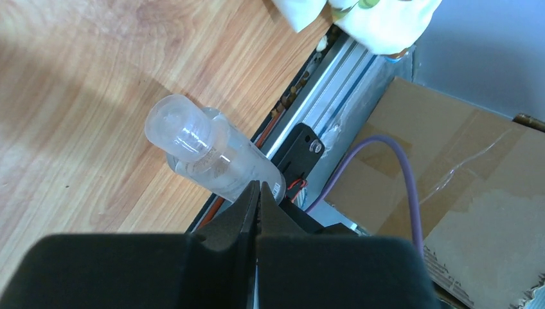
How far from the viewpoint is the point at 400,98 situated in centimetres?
34.6

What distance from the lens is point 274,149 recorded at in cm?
25.4

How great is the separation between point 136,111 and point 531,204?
0.35 meters

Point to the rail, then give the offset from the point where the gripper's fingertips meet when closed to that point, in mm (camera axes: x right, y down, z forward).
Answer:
(334, 84), offset (70, -88, 125)

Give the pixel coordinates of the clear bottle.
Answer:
[212,154]

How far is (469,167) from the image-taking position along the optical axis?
0.964 feet

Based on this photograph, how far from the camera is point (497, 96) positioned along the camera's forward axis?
0.39 meters

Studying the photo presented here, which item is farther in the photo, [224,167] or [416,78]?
[416,78]

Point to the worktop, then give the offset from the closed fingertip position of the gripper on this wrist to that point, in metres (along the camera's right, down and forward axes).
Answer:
(77, 96), offset (-0.075, -0.043, -0.034)

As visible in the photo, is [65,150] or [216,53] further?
[216,53]

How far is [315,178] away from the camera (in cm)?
34.4

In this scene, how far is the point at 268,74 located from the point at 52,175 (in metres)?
0.14

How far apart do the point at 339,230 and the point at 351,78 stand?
16.0 cm

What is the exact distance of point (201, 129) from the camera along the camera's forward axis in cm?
13.3

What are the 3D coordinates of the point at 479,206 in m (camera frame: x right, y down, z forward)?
(0.217, 0.056, 0.284)

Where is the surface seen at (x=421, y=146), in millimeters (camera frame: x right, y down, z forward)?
(178, -8, 321)

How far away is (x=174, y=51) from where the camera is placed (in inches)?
5.39

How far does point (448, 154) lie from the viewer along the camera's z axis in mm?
306

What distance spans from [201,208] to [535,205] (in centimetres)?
31.2

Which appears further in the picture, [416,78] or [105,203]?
[416,78]
